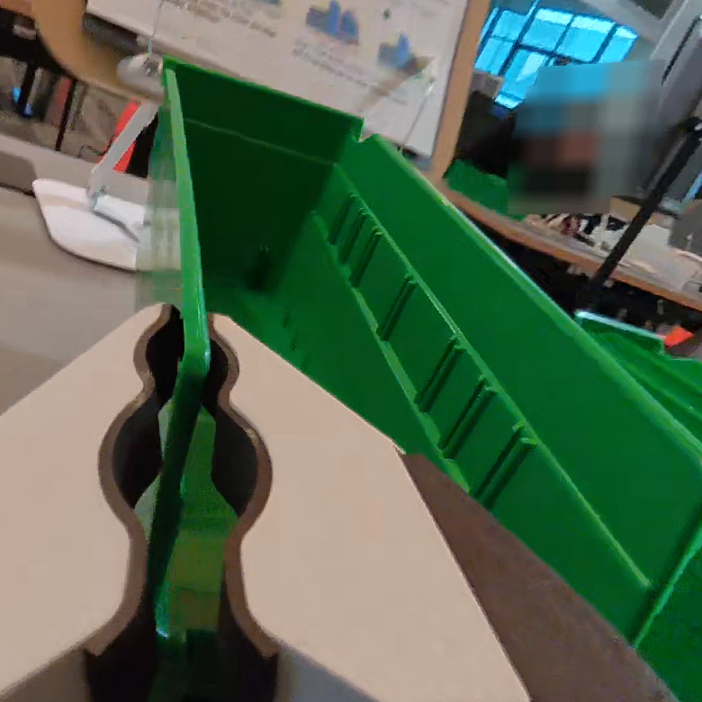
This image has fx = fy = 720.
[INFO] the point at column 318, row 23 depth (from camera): 52 centimeters.
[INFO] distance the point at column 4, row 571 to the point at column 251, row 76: 47 centimeters.
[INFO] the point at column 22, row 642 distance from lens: 6 centimeters.
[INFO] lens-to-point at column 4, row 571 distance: 7 centimeters.
